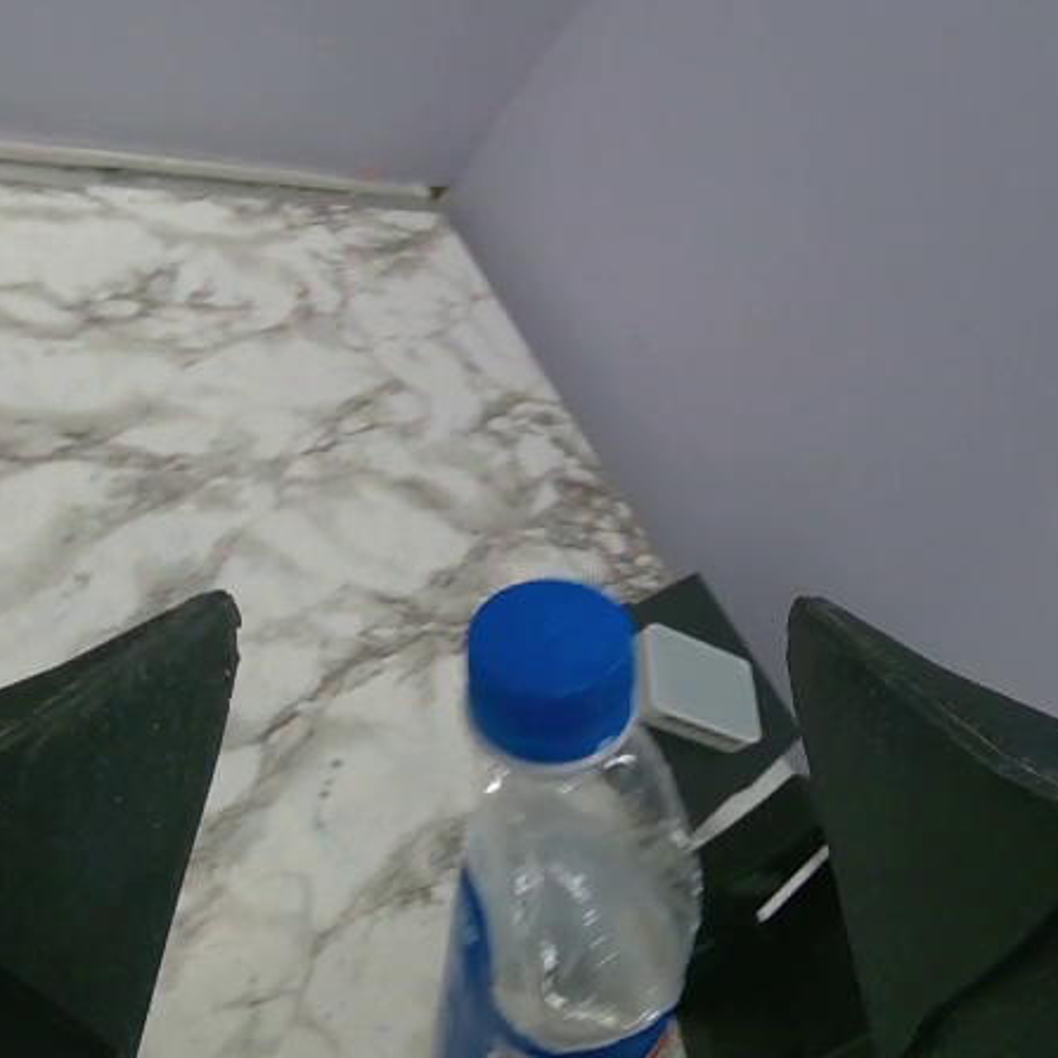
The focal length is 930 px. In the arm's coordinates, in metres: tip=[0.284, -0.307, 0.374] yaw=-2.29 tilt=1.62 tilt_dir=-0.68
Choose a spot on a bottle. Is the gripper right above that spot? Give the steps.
Bottle: pixel (578, 898)
Spot straight below the gripper: left of the image
Error right in the image ~ 0.060 m
Error up in the image ~ -0.014 m
Image right, in the arm's axes = (cos(yaw), sin(yaw)) = (cos(-2.29), sin(-2.29)) = (-0.659, -0.752)
Image up, in the arm's axes = (-sin(yaw), cos(yaw)) = (0.752, -0.659)
Move = error right * image right + error up * image up = 0.060 * (-0.659, -0.752) + (-0.014) * (0.752, -0.659) = (-0.050, -0.036) m
New position = tip + move = (0.284, -0.307) + (-0.050, -0.036) = (0.234, -0.343) m
Length of the move = sqrt((-0.050)**2 + (-0.036)**2) = 0.062 m
Lined up (within 0.02 m)? 0.062 >= 0.02, so no
